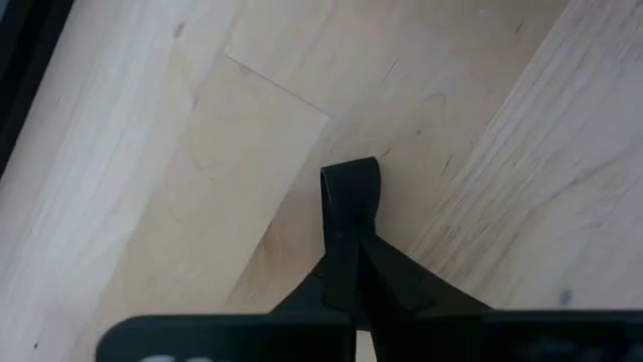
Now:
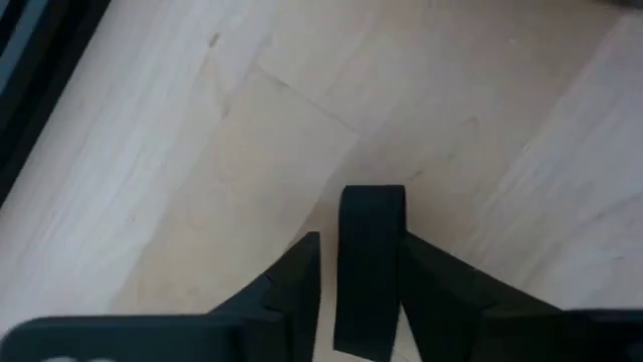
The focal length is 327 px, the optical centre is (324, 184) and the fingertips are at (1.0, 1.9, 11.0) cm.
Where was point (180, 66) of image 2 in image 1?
[148, 59]
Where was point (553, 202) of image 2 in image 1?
[524, 172]
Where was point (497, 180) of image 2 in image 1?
[468, 152]
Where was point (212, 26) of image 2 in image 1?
[177, 17]
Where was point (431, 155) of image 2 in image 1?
[401, 131]
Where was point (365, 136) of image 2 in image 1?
[334, 117]
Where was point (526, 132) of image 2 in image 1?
[494, 103]
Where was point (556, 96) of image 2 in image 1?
[521, 65]
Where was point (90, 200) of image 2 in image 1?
[74, 195]
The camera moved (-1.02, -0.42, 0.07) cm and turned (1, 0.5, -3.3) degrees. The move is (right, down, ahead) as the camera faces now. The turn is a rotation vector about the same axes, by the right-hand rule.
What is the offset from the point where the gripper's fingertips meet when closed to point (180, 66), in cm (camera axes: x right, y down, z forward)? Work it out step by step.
In image 1: (148, 59)
Lens distortion: small
Corrected for the turn = (148, 59) rotated by (-1, -0.5, 3.3) degrees = (153, 55)
Shift in x = 153 - 180 = -27 px
Pixels from centre = 153 - 324 = -171 px
Depth = (focal length * move right - pixels from centre * move ahead) / shift = (327 * (-1.02) - (-171) * 0.07) / (-27) = (-333.54 - (-11.97)) / (-27) = -321.57 / (-27) = 11.9 cm
Right of the camera = (x - centre x) * depth / focal length = (180 - 324) * 11.9 / 327 = -5.2 cm
Down from the camera = (y - centre y) * depth / focal length = (66 - 184) * 11.9 / 327 = -4.3 cm
Offset = (right, down, depth) - fingertips = (-5.2, -4.3, 11.9) - (1.0, 1.9, 11.0) = (-6.2, -6.2, 0.9) cm
Would closing now pinch that exact spot? no
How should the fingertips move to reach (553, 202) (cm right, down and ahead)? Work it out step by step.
In image 1: (524, 172)
Lens distortion: small
Corrected for the turn = (524, 172) rotated by (-1, -0.5, 3.3) degrees = (520, 189)
Shift in x = 520 - 553 = -33 px
Pixels from centre = 520 - 324 = 196 px
Depth = (focal length * move right - pixels from centre * move ahead) / shift = (327 * (-1.02) - 196 * 0.07) / (-33) = (-333.54 - 13.72) / (-33) = -347.26 / (-33) = 10.5 cm
Right of the camera = (x - centre x) * depth / focal length = (553 - 324) * 10.5 / 327 = 7.4 cm
Down from the camera = (y - centre y) * depth / focal length = (202 - 184) * 10.5 / 327 = 0.6 cm
Offset = (right, down, depth) - fingertips = (7.4, 0.6, 10.5) - (1.0, 1.9, 11.0) = (6.4, -1.3, -0.5) cm
Would closing now pinch that exact spot? no
